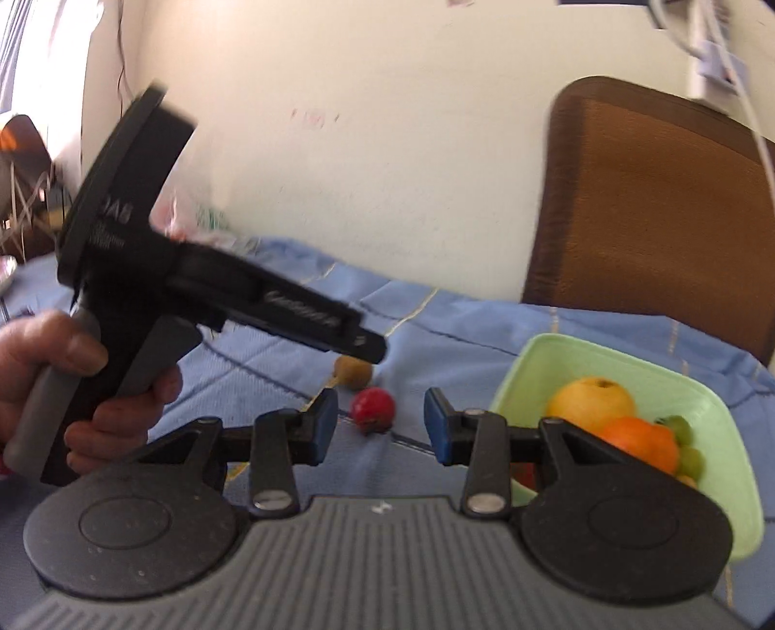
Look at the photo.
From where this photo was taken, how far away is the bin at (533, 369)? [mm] The camera is 230 millimeters from the bin at (533, 369).
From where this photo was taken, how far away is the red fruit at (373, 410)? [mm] The camera is 211 millimeters from the red fruit at (373, 410).
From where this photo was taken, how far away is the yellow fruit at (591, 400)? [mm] The camera is 174 millimeters from the yellow fruit at (591, 400).
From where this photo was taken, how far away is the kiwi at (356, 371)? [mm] The camera is 250 millimeters from the kiwi at (356, 371).
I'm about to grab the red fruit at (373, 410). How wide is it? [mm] That'd be about 28 millimeters.
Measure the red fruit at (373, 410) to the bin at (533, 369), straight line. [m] That's roughly 0.112 meters.
